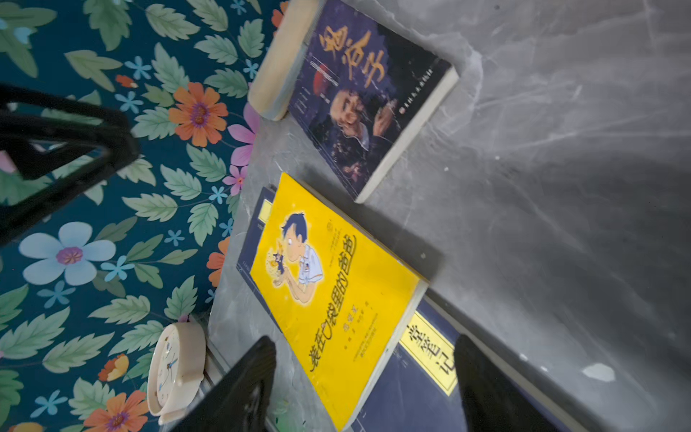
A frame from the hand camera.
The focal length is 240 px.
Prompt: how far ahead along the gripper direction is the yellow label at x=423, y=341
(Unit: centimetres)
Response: About 6.2 cm.

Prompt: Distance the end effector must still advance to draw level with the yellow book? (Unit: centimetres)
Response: About 10.6 cm.

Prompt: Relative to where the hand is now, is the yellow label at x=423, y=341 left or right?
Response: Right.

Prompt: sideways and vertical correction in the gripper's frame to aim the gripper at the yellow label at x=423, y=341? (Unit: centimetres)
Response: 5.0 cm to the right, then 8.2 cm down.

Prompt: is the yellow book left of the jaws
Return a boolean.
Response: True

